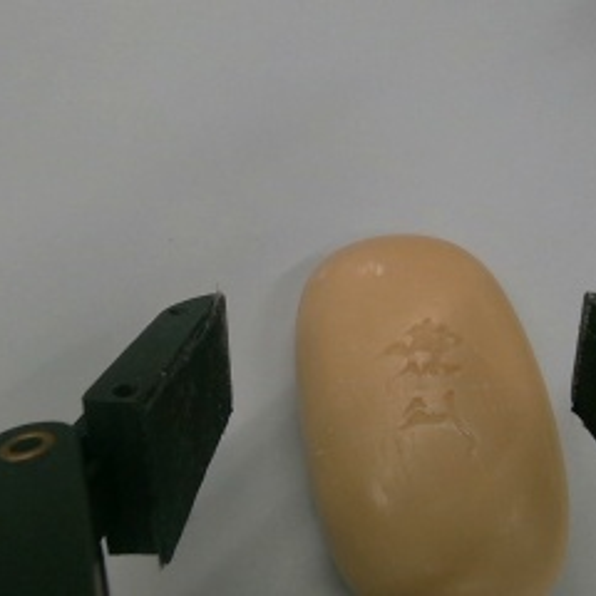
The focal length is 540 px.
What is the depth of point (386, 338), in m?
0.122
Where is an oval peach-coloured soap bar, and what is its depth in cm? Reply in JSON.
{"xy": [433, 410], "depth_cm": 11.4}
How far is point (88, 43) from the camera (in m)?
0.196
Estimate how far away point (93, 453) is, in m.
0.068
